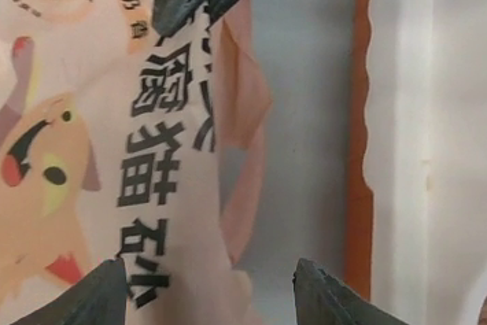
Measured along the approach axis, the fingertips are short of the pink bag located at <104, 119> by 7.6 centimetres.
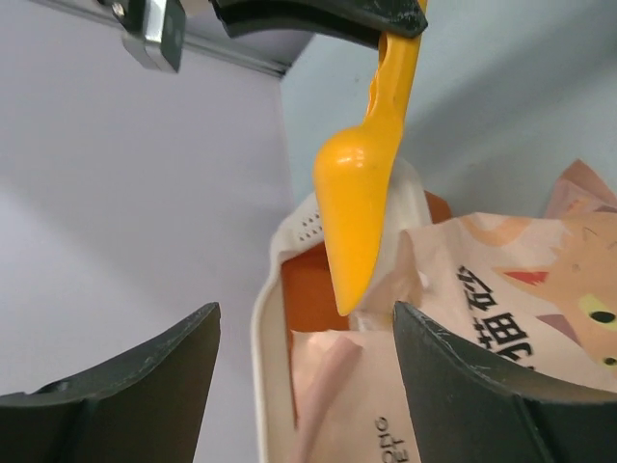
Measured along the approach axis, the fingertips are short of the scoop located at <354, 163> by 9.3 centimetres.
